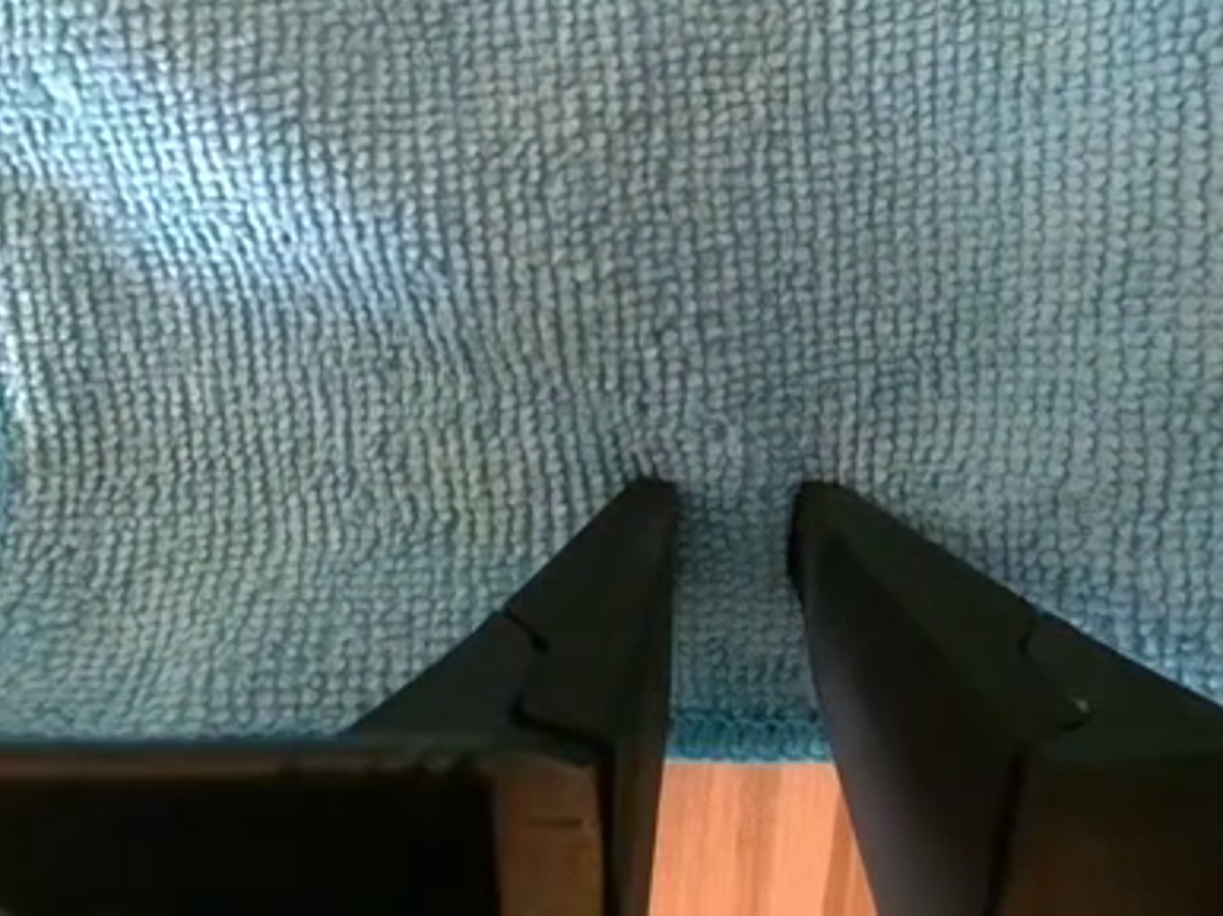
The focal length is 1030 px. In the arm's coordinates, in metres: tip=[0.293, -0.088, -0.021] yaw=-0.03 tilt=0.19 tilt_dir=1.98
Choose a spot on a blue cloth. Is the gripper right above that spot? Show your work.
Blue cloth: pixel (549, 134)
Where the gripper would land: (755, 534)
Error right in the image ≈ -0.019 m
Error up in the image ≈ 0.041 m
Image right, in the arm's axes = (cos(yaw), sin(yaw)) = (cos(-0.03), sin(-0.03)) = (1.000, -0.030)
Image up, in the arm's axes = (-sin(yaw), cos(yaw)) = (0.030, 1.000)
Move = error right · image right + error up · image up = -0.019 · (1.000, -0.030) + 0.041 · (0.030, 1.000) = (-0.018, 0.042) m
Target = tip + move = (0.293, -0.088) + (-0.018, 0.042) = (0.275, -0.046) m
Length of the move = √((-0.018)² + 0.042²) = 0.046 m
Lined up (within 0.02 m)? 0.046 ≥ 0.02, so no
